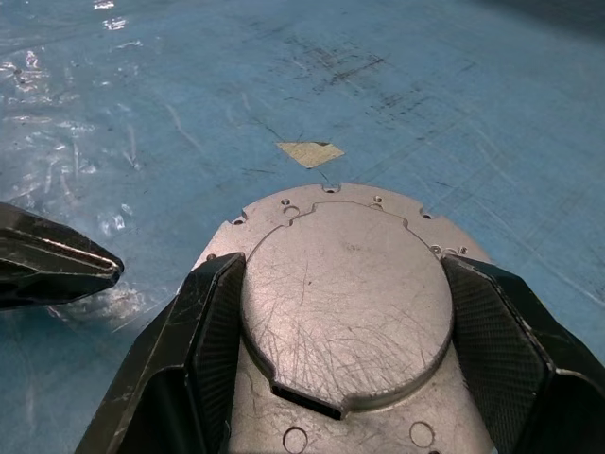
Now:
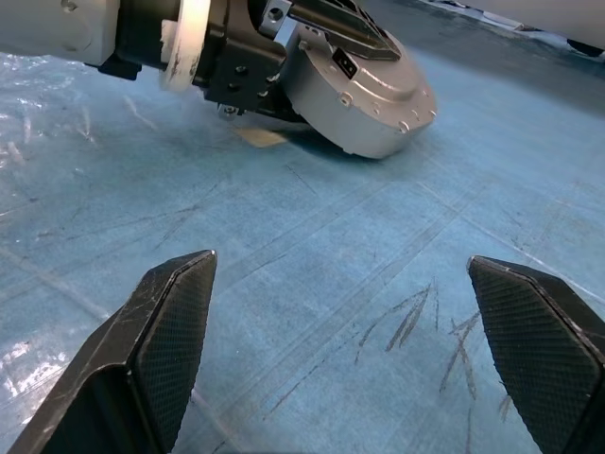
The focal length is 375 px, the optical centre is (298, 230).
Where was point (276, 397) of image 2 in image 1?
out of view
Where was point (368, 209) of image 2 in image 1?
hidden
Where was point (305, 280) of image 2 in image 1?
hidden
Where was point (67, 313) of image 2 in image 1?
hidden
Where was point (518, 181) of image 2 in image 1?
out of view
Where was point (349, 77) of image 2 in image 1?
moved
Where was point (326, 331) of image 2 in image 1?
hidden
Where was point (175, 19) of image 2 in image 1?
moved
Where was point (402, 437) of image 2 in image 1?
out of view
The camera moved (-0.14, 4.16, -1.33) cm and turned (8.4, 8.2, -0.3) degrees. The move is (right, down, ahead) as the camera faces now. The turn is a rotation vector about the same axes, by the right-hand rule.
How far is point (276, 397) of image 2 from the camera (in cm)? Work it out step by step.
In image 1: out of view, so can't triangulate
Depth by eye ≈ 11.0 cm
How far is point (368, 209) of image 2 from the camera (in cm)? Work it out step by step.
In image 1: hidden, so can't triangulate
Depth by eye ≈ 17.9 cm
